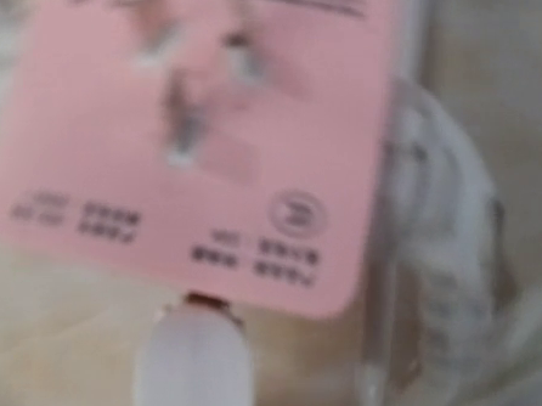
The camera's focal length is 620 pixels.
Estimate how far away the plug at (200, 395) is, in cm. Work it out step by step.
Real span ≈ 1.7 cm
Edges: (134, 395), (253, 395)
Apparent span = 253 - 134 = 119 px
Depth = focal length * real span / apparent span = 620 * 1.7 / 119 = 8.9 cm
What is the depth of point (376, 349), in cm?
17.2
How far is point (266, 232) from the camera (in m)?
0.092
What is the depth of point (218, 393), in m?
0.084
